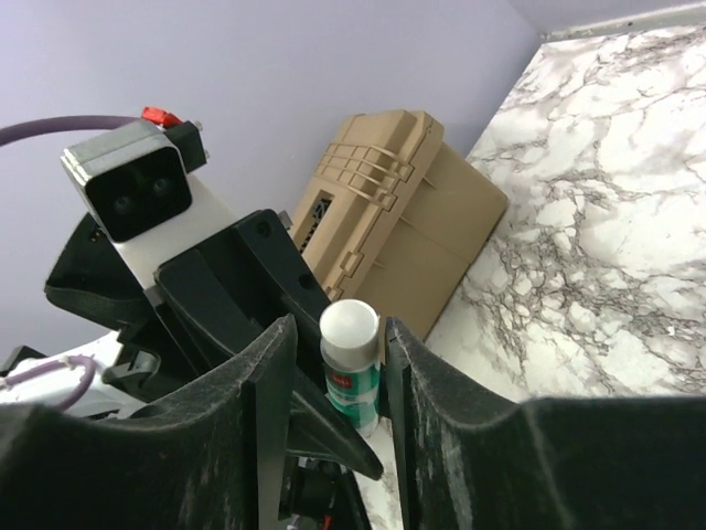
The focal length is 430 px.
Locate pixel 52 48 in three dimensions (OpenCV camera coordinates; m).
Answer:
(-0.422, -0.305, 0.593)

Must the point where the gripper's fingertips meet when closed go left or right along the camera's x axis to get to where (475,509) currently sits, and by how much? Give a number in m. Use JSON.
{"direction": "right", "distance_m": 0.019}

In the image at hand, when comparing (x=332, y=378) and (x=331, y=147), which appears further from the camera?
(x=331, y=147)

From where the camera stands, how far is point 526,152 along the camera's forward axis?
624 millimetres

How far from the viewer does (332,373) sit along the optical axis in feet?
0.461

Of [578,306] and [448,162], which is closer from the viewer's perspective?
[578,306]

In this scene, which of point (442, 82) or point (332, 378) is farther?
point (442, 82)

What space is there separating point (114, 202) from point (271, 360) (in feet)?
0.410

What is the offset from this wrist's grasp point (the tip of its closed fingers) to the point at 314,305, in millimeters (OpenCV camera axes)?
(-13, -3, 46)

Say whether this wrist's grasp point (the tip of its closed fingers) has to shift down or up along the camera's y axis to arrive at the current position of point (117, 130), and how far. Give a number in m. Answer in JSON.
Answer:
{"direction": "up", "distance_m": 0.078}

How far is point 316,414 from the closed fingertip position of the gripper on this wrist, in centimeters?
3.9

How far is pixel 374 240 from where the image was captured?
1.693 ft

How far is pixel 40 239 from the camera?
2.159 feet

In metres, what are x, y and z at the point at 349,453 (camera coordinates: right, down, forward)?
(-0.003, 0.067, 0.157)

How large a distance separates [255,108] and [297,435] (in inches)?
24.25

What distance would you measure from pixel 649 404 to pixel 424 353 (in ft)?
0.239

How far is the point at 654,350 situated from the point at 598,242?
13.5 cm

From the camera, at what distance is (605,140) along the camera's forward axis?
1.677ft

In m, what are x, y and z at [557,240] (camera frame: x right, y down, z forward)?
(0.236, -0.033, 0.506)

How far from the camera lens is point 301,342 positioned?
19.5 cm

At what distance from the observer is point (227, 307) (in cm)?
18.7

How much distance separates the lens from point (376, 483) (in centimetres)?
58.2

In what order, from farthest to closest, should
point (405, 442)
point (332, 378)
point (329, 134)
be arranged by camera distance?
point (329, 134)
point (332, 378)
point (405, 442)

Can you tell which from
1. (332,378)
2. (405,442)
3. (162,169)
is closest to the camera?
(405,442)

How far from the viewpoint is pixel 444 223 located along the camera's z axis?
0.562 meters

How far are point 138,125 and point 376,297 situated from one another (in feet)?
1.328

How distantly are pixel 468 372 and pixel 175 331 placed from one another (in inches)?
16.14
